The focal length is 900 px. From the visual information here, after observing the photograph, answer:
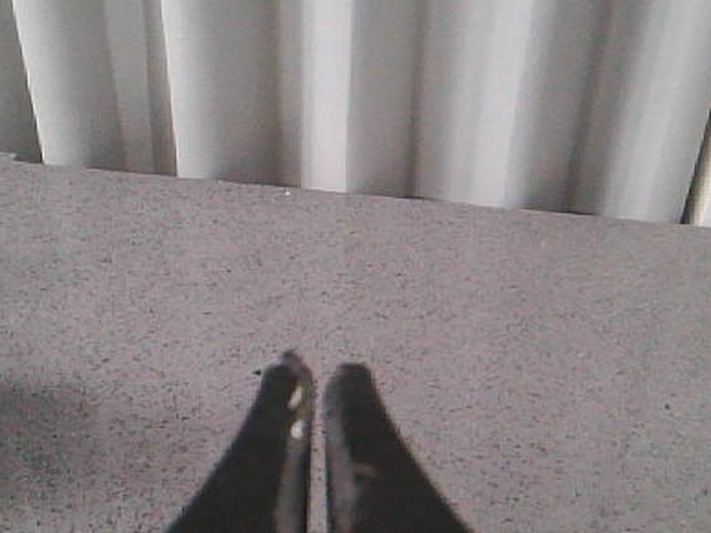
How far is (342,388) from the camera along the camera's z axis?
0.358 feet

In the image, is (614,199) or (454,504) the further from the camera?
(614,199)

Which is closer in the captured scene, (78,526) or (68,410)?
(78,526)

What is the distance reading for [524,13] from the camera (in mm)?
635

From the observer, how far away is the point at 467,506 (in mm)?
509

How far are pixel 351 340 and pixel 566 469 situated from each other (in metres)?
0.16

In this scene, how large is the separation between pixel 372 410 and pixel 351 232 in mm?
598

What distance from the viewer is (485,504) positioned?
509mm

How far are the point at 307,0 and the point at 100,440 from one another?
0.35 m

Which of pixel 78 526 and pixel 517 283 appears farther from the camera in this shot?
pixel 517 283

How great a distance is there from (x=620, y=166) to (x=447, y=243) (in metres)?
0.15

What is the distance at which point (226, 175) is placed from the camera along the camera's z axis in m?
0.77

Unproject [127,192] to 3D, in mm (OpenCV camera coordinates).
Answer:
(-187, -61, 730)

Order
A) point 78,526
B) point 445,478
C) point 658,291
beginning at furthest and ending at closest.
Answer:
point 658,291 > point 445,478 > point 78,526

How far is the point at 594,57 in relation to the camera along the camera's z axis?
2.214 ft

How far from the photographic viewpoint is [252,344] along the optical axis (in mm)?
599

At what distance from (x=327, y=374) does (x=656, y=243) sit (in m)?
0.28

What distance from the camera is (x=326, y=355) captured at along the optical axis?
0.59m

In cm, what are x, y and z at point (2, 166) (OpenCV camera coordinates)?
(-30.1, -8.5, 75.4)

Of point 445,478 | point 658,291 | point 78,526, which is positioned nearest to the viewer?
point 78,526

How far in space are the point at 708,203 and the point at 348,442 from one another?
0.67 meters

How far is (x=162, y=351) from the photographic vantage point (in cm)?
59.0

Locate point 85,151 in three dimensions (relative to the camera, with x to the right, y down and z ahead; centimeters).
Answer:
(-23.7, -10.0, 77.6)
